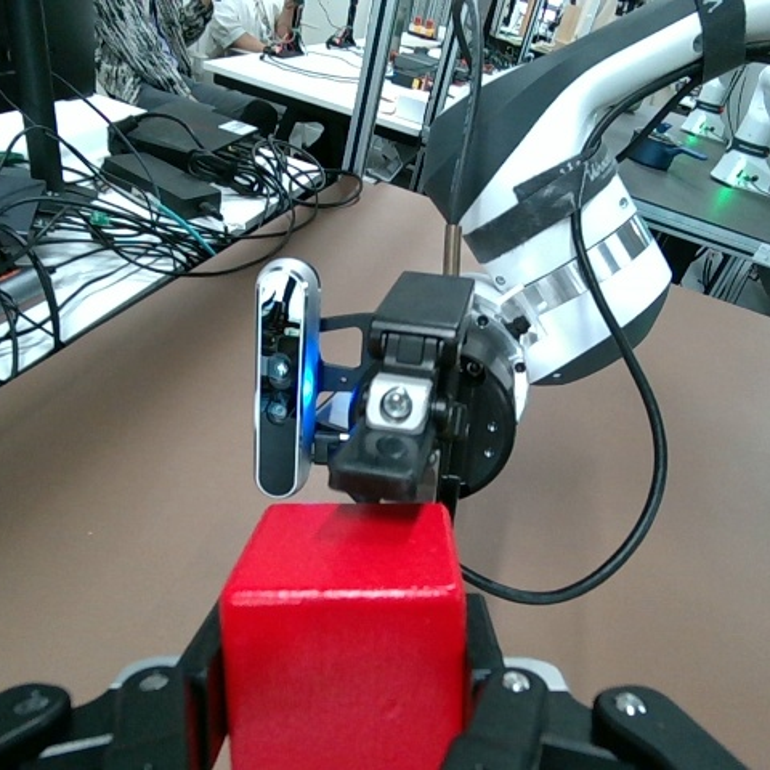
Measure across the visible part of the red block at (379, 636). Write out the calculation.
Real span ≈ 4.6 cm
Opposite edges: (223, 636), (464, 636)
Span in pixels = 464 − 223 = 241 px
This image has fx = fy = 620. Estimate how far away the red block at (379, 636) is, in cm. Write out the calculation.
Depth = focal length × real span / span in pixels = 620 × 4.6 / 241 = 11.8 cm
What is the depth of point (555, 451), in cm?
69.6
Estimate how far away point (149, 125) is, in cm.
112.9
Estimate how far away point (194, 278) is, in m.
0.837
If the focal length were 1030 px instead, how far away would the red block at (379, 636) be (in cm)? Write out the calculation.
Depth = focal length × real span / span in pixels = 1030 × 4.6 / 241 = 19.7 cm
